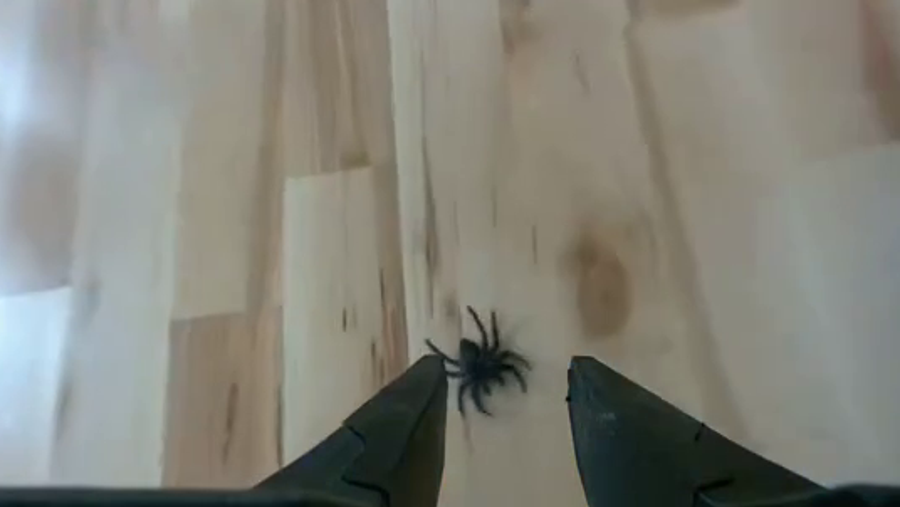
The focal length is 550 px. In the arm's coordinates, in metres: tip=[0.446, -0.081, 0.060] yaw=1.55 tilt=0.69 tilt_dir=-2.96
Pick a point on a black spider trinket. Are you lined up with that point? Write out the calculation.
Black spider trinket: pixel (477, 361)
Where the gripper would land if lowered straight down: (531, 416)
Error right in the image ≈ -0.016 m
Error up in the image ≈ 0.018 m
Image right, in the arm's axes = (cos(yaw), sin(yaw)) = (cos(1.55), sin(1.55)) = (0.021, 1.000)
Image up, in the arm's axes = (-sin(yaw), cos(yaw)) = (-1.000, 0.021)
Move = error right × image right + error up × image up = -0.016 × (0.021, 1.000) + 0.018 × (-1.000, 0.021) = (-0.018, -0.016) m
New position = tip + move = (0.446, -0.081) + (-0.018, -0.016) = (0.428, -0.097) m
Distance to move = √((-0.018)² + (-0.016)²) = 0.024 m
Lined up (within 0.02 m)? 0.024 ≥ 0.02, so no
